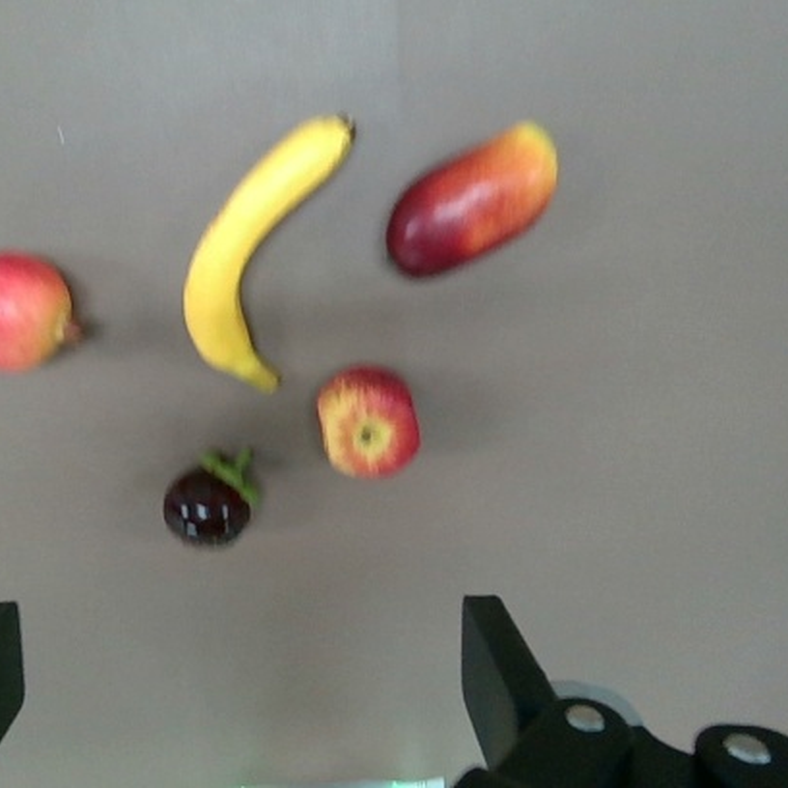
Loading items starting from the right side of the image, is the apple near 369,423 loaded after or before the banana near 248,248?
Before.
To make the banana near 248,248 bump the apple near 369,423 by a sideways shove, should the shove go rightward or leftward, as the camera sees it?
Rightward.
